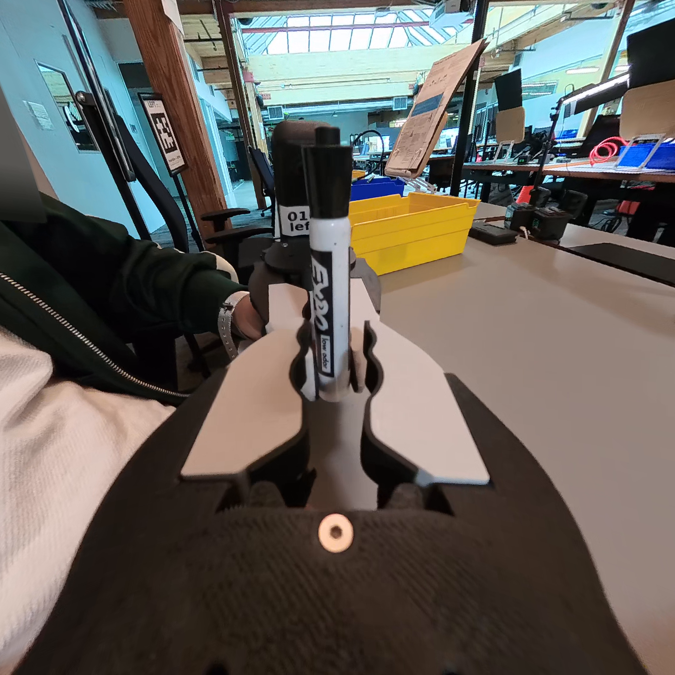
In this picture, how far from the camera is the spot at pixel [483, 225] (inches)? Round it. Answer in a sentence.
The z-distance from the camera to the spot at pixel [483, 225] is 27 inches.
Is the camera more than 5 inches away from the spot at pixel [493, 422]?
no
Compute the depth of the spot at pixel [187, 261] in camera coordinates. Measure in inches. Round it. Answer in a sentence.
The z-distance from the camera to the spot at pixel [187, 261] is 14 inches.
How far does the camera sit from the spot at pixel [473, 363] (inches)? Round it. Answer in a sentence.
Measured from the camera, the spot at pixel [473, 363] is 12 inches away.
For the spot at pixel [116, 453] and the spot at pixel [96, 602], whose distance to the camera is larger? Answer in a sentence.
When the spot at pixel [116, 453] and the spot at pixel [96, 602] are compared by camera distance, the farther is the spot at pixel [116, 453].
